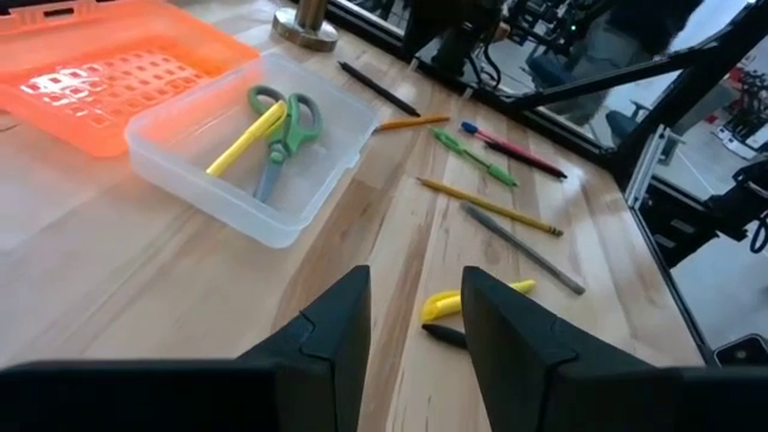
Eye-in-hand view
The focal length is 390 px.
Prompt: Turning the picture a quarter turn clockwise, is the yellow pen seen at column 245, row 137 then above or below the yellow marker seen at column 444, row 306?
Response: above

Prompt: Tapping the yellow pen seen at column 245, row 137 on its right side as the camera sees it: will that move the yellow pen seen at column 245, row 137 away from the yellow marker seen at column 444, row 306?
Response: yes

